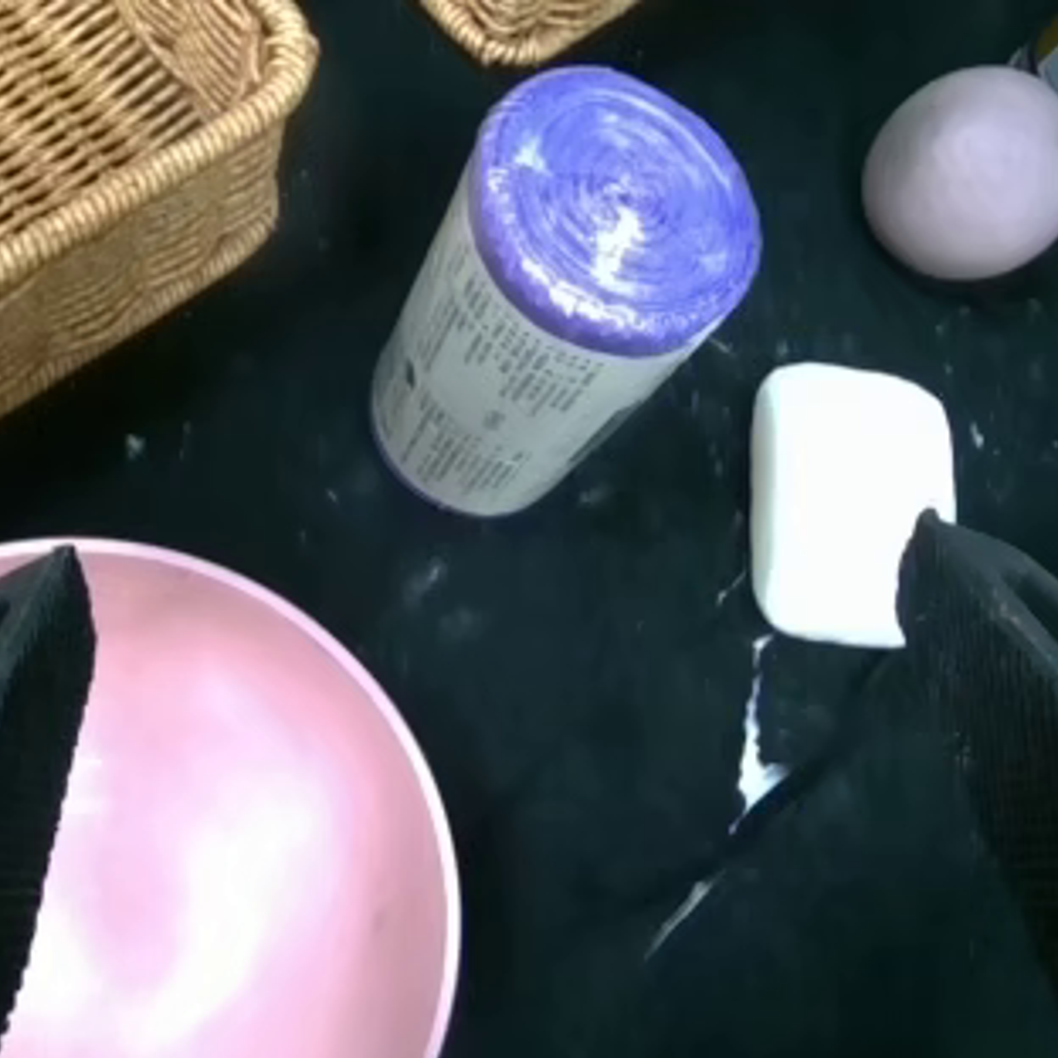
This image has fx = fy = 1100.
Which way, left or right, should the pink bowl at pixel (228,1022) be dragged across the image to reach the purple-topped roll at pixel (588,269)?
right

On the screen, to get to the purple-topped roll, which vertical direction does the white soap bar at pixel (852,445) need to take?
up

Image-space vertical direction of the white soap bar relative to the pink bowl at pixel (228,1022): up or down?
up

